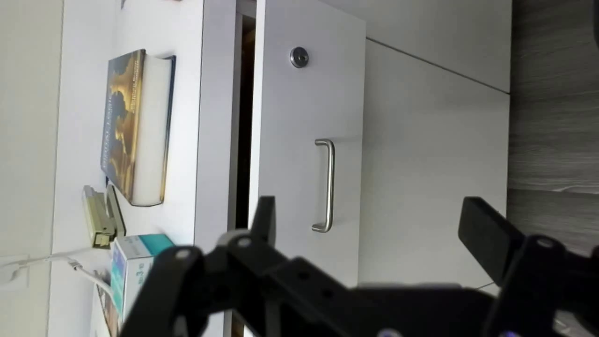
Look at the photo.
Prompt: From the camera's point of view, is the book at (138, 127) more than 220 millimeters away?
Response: yep

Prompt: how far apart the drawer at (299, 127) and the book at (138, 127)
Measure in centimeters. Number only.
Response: 20.4

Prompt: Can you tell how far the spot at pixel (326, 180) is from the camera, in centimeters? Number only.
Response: 42.3

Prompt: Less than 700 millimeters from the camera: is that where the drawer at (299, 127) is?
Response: yep

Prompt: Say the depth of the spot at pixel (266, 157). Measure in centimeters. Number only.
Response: 36.8

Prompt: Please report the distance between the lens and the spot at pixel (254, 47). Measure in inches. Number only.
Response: 16.4

